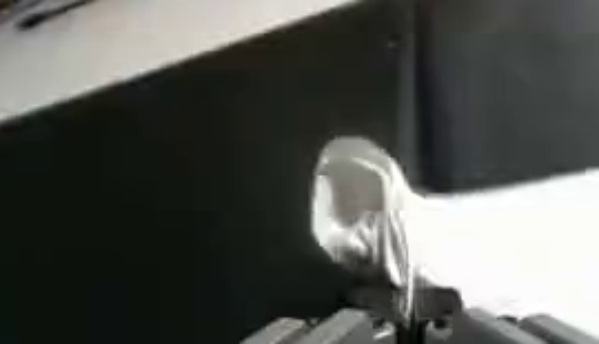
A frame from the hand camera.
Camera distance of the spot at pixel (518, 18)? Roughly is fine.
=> It's roughly 0.48 m from the lens.
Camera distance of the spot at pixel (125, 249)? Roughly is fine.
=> It's roughly 0.45 m from the lens.
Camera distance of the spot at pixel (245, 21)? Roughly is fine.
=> It's roughly 0.74 m from the lens.
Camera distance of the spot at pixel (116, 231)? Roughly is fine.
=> It's roughly 0.47 m from the lens.
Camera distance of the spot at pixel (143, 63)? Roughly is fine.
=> It's roughly 0.76 m from the lens.
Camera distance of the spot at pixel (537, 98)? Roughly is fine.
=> It's roughly 0.40 m from the lens.
